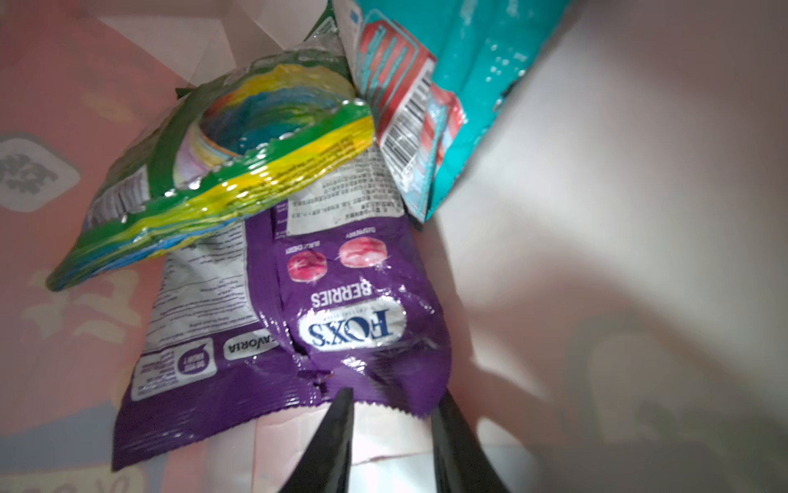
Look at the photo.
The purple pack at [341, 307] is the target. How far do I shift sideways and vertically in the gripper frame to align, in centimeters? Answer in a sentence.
The in-plane displacement from the gripper axis to the purple pack at [341, 307] amounts to 1.7 centimeters to the left and 2.4 centimeters up.
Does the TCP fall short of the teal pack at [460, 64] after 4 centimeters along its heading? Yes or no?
no
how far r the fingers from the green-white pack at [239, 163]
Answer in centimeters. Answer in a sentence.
The gap between the jaw tips and the green-white pack at [239, 163] is about 9.1 centimeters.
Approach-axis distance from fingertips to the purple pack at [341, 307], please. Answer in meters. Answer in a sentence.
The approach-axis offset between the TCP and the purple pack at [341, 307] is 0.017 meters.
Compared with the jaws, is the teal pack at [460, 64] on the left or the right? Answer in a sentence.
To line up with the teal pack at [460, 64], the gripper must shift right.
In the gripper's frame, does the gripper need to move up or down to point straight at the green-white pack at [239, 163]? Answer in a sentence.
In the gripper's own frame, pointing straight at the green-white pack at [239, 163] requires the gripper to move up.
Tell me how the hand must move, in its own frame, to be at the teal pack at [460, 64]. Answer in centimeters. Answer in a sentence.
In the gripper frame, the offset from the fingertips to the teal pack at [460, 64] is 1.8 centimeters to the right, 9.3 centimeters up and 1.7 centimeters forward.
